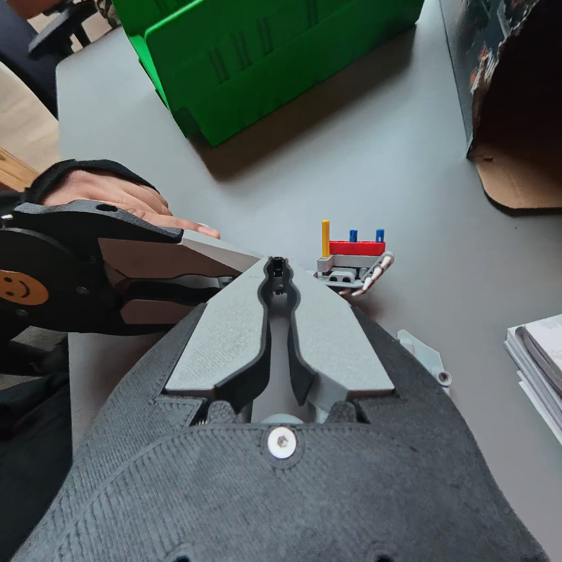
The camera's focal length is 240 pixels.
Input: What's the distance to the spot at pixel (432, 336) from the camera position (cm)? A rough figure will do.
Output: Somewhere near 15 cm.
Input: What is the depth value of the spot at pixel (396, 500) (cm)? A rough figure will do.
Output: I'd say 4 cm.
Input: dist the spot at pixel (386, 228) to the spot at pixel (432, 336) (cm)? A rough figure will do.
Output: Approximately 8 cm.
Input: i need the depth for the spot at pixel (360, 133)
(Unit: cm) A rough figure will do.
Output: Roughly 22 cm.
